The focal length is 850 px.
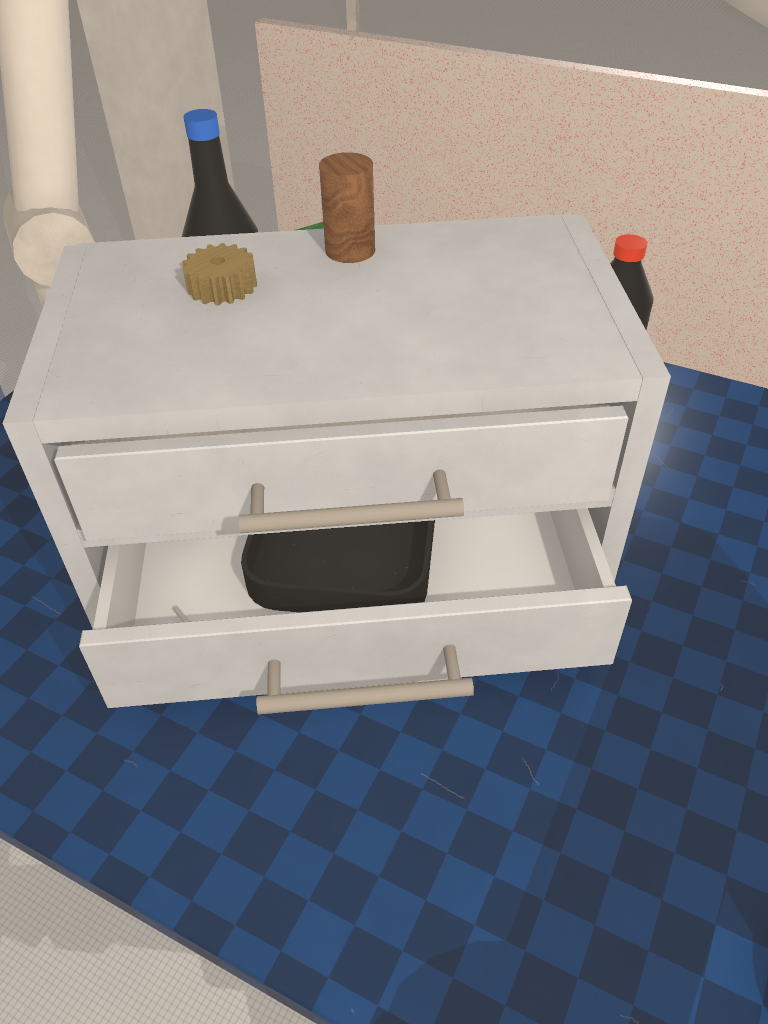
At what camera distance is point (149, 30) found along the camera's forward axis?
75.64 inches

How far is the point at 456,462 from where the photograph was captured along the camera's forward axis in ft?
1.72

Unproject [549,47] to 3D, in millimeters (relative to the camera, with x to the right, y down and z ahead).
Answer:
(727, -2039, 3733)

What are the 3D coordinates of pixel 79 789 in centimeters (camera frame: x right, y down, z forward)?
(-22.9, 20.9, 63.9)

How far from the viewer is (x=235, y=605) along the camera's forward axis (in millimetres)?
618

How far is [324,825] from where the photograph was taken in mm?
616

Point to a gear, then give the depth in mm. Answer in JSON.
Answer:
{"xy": [219, 274], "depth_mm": 559}

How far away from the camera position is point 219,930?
0.57 m

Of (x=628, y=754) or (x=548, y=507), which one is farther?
(x=628, y=754)

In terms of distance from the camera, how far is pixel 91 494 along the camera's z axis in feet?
1.69

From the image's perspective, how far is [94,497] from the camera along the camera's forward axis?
20.34 inches

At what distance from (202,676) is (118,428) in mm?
166

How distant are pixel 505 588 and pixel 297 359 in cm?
23.0

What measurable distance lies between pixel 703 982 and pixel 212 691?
1.195ft

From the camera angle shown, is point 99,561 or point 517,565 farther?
point 517,565

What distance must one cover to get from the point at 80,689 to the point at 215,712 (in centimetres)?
11.7

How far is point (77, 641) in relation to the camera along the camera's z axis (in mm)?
734

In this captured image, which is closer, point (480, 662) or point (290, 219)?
point (480, 662)
